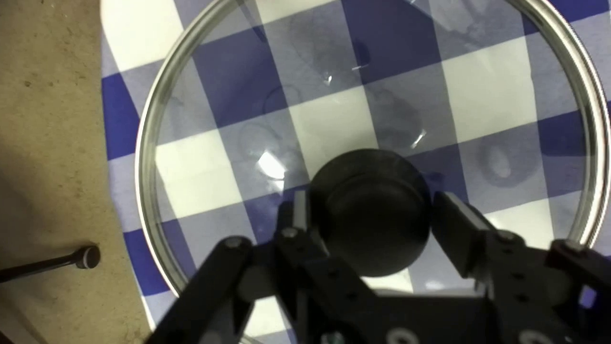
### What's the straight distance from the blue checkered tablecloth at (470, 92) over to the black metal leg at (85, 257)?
Approximately 1197mm

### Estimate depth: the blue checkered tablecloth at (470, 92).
Approximately 181mm

